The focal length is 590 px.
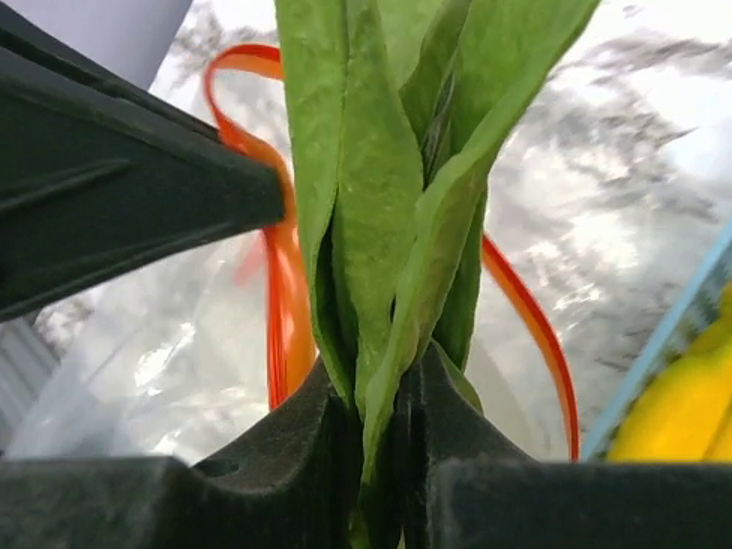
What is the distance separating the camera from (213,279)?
1.732 feet

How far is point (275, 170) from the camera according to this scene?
152 mm

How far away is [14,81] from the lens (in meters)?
0.12

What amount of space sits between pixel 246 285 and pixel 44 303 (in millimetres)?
361

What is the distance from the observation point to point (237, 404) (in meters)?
0.48

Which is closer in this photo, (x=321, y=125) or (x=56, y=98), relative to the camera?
(x=321, y=125)

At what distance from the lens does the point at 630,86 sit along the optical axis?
36.0cm

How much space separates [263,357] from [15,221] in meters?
0.35

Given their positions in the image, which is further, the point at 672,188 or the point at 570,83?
the point at 570,83

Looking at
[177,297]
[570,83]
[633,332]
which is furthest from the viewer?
[177,297]

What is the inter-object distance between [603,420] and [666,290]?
11.1 centimetres

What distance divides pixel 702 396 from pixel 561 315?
0.12m

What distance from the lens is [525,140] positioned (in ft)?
1.29

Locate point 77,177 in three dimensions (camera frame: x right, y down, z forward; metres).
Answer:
(-0.064, -0.021, 0.136)

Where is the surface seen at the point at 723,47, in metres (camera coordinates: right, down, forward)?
(0.212, -0.135, 0.334)

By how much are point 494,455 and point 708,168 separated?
320 mm

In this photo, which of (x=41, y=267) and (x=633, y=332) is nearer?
(x=41, y=267)

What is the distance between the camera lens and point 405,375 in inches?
4.56

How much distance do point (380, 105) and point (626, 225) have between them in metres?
0.29

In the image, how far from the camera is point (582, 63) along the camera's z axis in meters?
0.38

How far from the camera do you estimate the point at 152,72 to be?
2.185 ft

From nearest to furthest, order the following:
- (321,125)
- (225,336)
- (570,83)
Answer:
(321,125) < (570,83) < (225,336)

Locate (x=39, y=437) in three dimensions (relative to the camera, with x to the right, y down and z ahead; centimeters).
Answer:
(-33.1, 16.6, 61.9)
